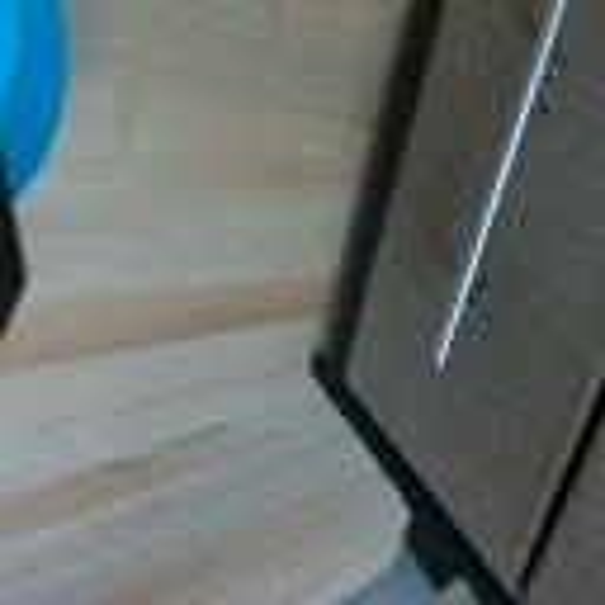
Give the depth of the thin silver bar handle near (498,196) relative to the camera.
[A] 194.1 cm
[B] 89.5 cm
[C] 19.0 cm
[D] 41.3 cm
D

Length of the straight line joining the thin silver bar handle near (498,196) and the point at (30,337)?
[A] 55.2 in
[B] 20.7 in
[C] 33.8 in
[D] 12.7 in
D

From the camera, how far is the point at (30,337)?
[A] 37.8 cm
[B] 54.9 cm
A

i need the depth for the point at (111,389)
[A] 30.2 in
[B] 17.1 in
B

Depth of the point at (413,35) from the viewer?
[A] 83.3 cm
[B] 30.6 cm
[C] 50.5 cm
C

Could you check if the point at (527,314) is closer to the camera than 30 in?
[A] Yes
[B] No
A

